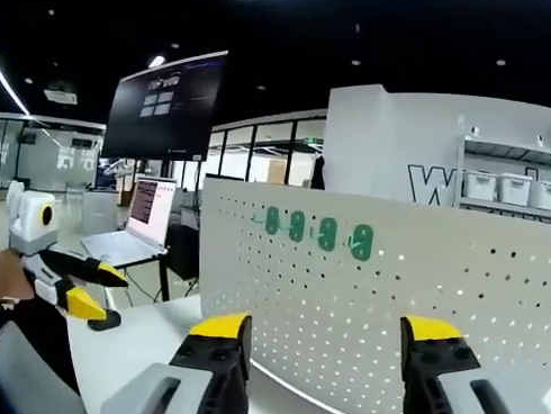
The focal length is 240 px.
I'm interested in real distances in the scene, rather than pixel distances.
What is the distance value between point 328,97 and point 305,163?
1.20m

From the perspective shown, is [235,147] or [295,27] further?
[235,147]

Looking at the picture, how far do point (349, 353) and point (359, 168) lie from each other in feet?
8.72

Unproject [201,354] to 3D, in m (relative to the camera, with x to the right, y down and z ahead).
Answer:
(-0.029, 0.051, 0.070)

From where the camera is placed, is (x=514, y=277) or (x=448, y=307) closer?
(x=514, y=277)

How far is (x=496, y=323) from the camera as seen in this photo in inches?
5.87

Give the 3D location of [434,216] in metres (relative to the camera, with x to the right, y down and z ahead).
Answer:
(0.169, 0.011, 0.213)

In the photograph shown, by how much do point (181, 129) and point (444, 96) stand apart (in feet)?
9.47

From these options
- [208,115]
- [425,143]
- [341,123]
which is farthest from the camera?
[341,123]

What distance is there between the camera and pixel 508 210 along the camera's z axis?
1244 mm

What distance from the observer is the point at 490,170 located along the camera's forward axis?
5.555 ft

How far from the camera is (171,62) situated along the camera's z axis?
688 millimetres

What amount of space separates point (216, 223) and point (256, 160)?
4356 mm

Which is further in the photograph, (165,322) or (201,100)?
(201,100)

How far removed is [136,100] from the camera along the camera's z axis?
2.413 feet

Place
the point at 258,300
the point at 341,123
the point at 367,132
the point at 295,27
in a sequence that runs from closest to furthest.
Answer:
the point at 258,300 < the point at 295,27 < the point at 367,132 < the point at 341,123

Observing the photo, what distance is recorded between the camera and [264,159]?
4.59m

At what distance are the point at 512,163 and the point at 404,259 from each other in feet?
8.74

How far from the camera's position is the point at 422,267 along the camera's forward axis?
22.0cm

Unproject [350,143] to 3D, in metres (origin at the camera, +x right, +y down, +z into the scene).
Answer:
(0.906, -0.793, 2.760)

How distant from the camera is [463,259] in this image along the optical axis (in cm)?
18.7

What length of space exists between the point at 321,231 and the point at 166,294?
0.86m

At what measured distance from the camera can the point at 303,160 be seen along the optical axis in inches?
157.80
